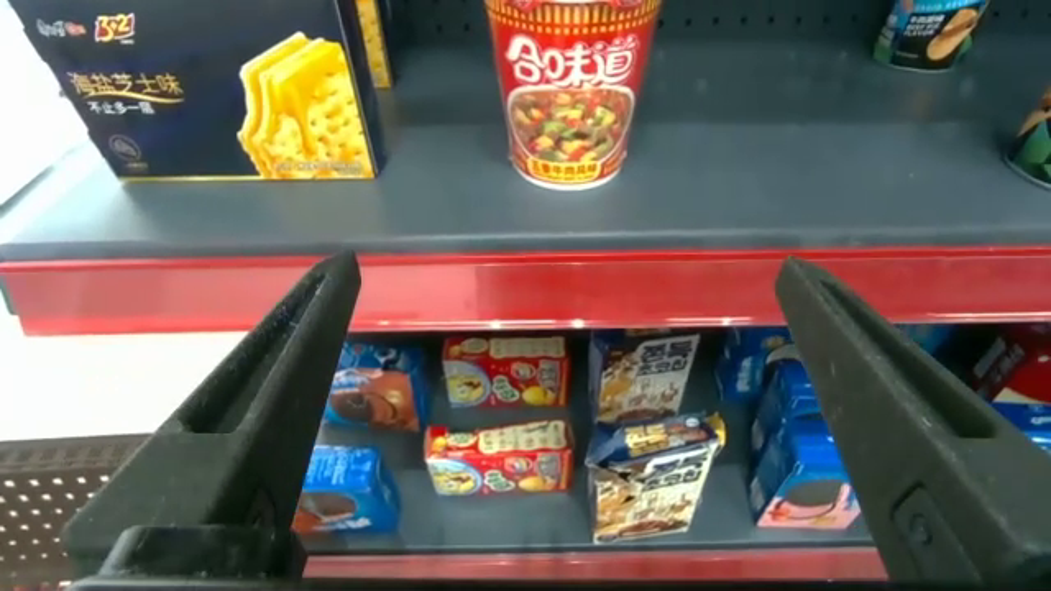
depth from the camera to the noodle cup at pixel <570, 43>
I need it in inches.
9.5 inches.

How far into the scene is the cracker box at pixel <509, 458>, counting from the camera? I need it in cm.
It's 53.8 centimeters away.

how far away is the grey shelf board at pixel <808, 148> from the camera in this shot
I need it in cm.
Around 32.6 centimeters.

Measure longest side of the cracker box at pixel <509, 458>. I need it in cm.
around 14.4 centimeters

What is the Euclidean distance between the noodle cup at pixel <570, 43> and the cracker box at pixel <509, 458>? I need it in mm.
The distance is about 407 millimeters.

